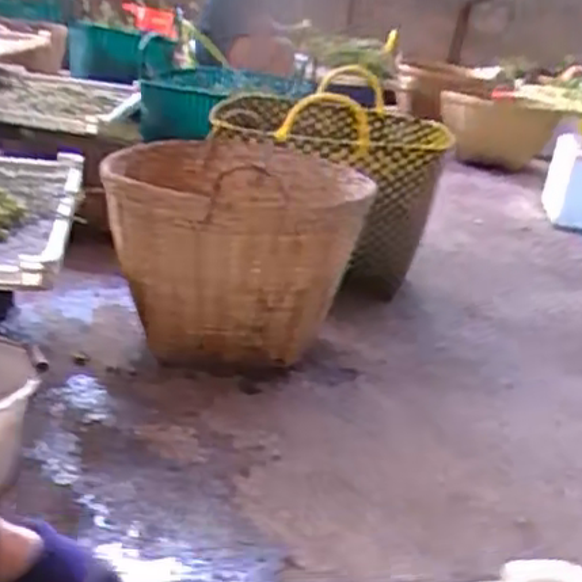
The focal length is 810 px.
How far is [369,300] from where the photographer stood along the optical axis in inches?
93.02

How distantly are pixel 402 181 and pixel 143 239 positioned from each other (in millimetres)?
845

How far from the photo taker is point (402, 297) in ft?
8.760

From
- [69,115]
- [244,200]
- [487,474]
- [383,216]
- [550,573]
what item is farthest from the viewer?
[69,115]

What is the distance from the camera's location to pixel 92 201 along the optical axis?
7.827ft

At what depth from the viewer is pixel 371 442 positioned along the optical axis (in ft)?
5.312

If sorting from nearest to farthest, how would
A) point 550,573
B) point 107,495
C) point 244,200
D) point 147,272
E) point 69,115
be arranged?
1. point 550,573
2. point 107,495
3. point 147,272
4. point 244,200
5. point 69,115

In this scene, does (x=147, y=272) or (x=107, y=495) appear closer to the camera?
(x=107, y=495)

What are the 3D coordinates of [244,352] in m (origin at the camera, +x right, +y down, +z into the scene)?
(-0.102, 0.135, 1.785)

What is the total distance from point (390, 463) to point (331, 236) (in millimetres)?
459

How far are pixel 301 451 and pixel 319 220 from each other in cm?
45.3

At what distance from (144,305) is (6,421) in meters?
0.573

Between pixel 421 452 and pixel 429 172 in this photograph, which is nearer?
pixel 421 452

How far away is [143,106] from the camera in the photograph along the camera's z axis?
2830mm

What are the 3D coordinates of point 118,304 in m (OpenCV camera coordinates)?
(-0.452, 0.035, 2.104)

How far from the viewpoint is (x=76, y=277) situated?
7.580ft

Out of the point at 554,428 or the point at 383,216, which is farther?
the point at 383,216

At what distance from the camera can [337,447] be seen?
1599 millimetres

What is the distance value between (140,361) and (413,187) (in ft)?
3.035

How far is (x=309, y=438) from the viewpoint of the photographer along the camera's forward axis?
162.1 cm

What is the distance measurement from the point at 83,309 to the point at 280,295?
61.5 cm

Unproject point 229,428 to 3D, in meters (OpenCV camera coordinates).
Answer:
(-0.125, 0.280, 1.634)

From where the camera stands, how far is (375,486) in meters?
1.482
